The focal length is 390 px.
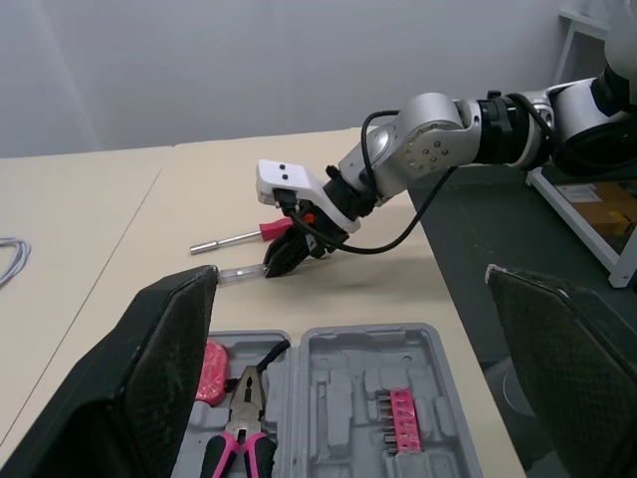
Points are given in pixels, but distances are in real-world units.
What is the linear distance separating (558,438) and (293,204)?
289 millimetres

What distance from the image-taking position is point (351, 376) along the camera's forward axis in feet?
1.025

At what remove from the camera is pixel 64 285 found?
1.452 ft

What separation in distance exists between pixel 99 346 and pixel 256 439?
9.46 inches

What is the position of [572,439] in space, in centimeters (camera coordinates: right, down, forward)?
(4.6, 3.6, 7.0)

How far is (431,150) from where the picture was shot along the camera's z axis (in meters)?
0.339

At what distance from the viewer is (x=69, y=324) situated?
395mm

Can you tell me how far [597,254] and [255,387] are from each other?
146.6cm

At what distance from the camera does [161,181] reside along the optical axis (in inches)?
24.20

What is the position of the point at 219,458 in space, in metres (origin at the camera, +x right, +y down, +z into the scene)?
(-0.068, 0.146, 0.264)

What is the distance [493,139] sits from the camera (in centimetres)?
33.5

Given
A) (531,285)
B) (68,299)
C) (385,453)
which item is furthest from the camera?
(68,299)

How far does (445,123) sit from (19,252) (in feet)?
1.735

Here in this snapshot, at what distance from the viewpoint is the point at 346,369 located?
31.4cm

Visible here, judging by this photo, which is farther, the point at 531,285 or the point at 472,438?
the point at 472,438

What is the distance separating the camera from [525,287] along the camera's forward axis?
85 mm

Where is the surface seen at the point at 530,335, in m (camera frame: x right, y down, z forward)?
(0.045, 0.020, 0.083)

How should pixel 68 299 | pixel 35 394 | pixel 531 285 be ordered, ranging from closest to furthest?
pixel 531 285 < pixel 35 394 < pixel 68 299

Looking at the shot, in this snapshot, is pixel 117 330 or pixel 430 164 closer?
pixel 117 330

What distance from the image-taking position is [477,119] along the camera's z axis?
333mm

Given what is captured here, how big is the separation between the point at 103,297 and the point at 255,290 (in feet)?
0.554

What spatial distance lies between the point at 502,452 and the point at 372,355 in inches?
4.47
